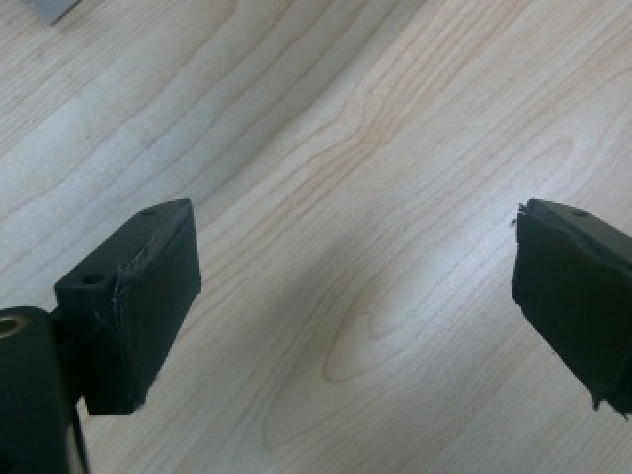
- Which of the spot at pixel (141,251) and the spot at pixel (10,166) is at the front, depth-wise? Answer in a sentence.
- Weighing the spot at pixel (141,251) against the spot at pixel (10,166) for camera distance, the nearer is the spot at pixel (141,251).
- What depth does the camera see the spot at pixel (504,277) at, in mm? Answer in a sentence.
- The z-distance from the camera to the spot at pixel (504,277) is 153 millimeters.
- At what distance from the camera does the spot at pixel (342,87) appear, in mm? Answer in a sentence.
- Relative to the camera, the spot at pixel (342,87) sits at a depth of 155 millimeters.
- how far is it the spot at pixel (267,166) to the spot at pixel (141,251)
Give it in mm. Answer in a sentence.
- A straight line from the spot at pixel (267,166) to the spot at pixel (141,251) would be 78 millimeters long.
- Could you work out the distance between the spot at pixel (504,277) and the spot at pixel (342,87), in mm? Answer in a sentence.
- The actual distance between the spot at pixel (504,277) and the spot at pixel (342,87) is close to 90 millimeters.
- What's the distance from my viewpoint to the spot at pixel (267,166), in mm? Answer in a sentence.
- From the viewpoint of this photo, the spot at pixel (267,166) is 151 millimeters away.
